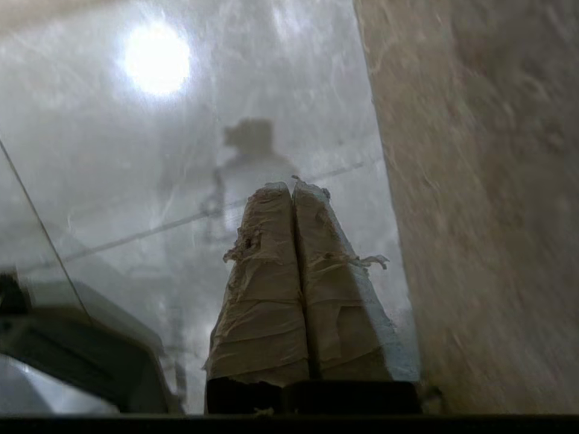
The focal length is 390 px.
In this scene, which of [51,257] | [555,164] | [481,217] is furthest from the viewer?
[51,257]

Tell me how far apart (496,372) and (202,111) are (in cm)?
56.1

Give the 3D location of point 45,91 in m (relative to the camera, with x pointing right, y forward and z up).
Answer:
(-0.349, 0.525, 0.180)

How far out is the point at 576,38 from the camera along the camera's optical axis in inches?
11.22

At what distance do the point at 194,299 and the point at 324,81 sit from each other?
426 mm

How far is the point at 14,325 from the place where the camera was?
43.2 centimetres

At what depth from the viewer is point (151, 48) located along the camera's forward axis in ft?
1.777

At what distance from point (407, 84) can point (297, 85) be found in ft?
0.543

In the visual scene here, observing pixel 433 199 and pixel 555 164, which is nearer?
pixel 555 164

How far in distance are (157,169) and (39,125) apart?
179mm

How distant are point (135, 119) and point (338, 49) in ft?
1.068

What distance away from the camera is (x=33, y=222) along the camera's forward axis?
572mm

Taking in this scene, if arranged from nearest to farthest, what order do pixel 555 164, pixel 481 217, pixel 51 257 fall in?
pixel 555 164 < pixel 481 217 < pixel 51 257

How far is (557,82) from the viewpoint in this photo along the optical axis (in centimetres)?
31.2

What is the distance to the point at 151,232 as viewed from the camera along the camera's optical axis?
24.47 inches

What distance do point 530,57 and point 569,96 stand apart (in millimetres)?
46

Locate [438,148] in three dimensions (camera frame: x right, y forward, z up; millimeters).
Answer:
(187, 508, 87)

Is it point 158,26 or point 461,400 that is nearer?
point 158,26

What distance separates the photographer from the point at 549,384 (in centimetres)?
45.2

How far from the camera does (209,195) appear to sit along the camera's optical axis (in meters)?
0.624

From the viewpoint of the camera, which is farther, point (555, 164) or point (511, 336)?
point (511, 336)

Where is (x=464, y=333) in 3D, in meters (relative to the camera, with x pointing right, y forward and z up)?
(0.265, 0.612, -0.178)

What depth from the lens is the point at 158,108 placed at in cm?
56.7
